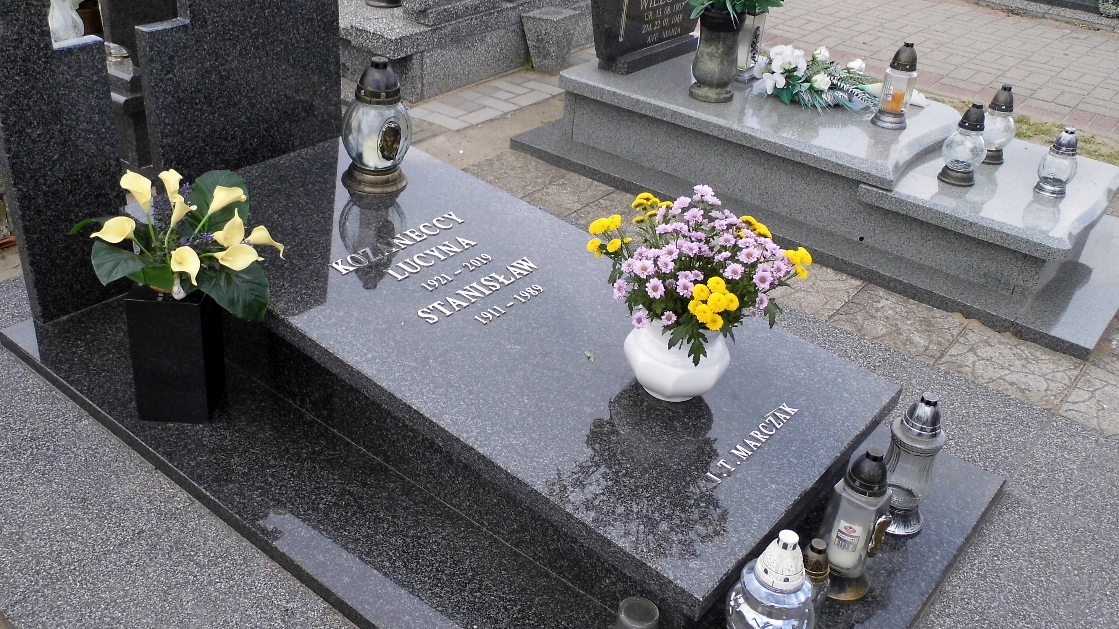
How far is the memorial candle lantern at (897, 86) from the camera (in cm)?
321.7
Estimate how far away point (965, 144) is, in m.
2.902
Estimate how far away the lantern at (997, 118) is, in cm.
314.2
